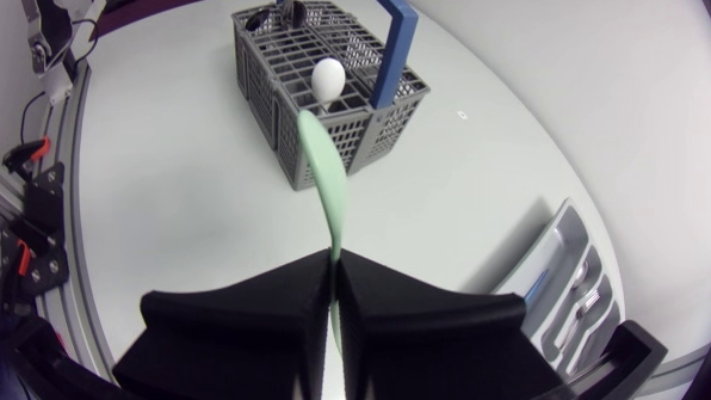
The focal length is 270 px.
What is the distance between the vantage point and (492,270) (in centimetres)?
32.0

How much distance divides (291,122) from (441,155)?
246 millimetres

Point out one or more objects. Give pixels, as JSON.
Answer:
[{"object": "long pale green plastic utensil", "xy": [322, 172]}]

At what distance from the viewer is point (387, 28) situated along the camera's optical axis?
54.3 cm

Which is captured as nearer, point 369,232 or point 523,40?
point 369,232

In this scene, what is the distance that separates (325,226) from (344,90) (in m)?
0.144

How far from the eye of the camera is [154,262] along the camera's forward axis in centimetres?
22.3

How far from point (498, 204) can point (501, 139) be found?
6.17 inches

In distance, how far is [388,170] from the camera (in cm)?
34.9

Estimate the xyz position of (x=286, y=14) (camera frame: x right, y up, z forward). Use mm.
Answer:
(-72, 200, 238)

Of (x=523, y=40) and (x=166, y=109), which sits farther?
(x=523, y=40)

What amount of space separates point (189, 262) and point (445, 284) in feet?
0.930

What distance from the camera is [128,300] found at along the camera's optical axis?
0.195 m

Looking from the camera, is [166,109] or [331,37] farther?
[166,109]

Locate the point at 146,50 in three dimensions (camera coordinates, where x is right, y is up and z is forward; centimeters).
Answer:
(-40.0, 28.3, 34.5)

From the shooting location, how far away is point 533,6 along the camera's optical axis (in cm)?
40.4

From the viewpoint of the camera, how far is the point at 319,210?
300 millimetres

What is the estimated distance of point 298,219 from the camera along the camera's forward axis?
289mm
